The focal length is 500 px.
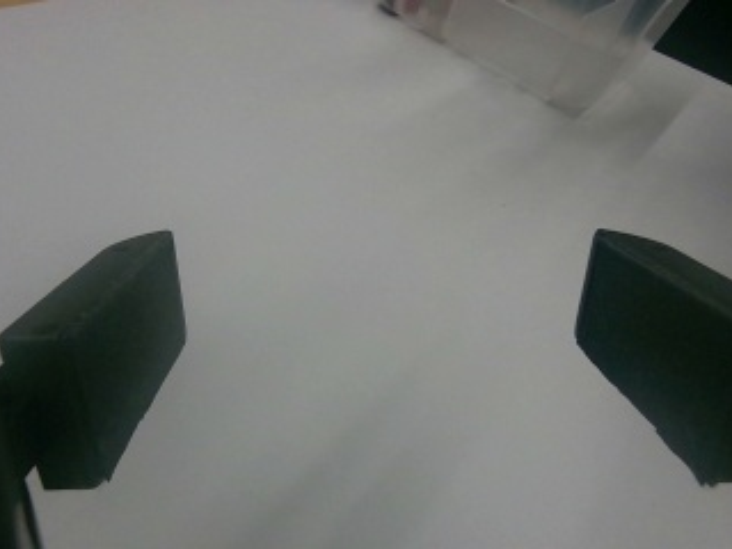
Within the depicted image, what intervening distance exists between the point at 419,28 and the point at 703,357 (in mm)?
425

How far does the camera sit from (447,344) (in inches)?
9.00

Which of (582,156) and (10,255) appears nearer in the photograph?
(10,255)

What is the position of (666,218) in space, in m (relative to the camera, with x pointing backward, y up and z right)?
(-0.334, 0.037, 0.199)

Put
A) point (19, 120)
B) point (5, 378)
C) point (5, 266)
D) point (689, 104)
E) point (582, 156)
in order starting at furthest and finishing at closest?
point (689, 104) > point (582, 156) > point (19, 120) > point (5, 266) > point (5, 378)

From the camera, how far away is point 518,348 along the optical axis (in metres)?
0.24

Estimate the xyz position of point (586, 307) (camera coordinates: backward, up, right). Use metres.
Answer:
(-0.097, -0.006, 0.042)

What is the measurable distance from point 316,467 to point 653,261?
0.14 meters

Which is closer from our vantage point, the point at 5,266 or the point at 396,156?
the point at 5,266

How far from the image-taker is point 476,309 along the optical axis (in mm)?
245

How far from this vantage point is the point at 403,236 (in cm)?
26.8

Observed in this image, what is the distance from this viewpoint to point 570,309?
0.26 meters

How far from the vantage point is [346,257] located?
250 millimetres

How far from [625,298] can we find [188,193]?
0.22 m

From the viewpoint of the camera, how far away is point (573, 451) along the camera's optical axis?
207mm

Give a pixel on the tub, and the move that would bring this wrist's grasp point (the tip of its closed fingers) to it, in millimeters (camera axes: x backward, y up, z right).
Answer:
[552, 46], offset (-264, 165, 137)

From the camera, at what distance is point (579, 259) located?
28.8 centimetres

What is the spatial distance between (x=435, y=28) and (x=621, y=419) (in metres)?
0.34
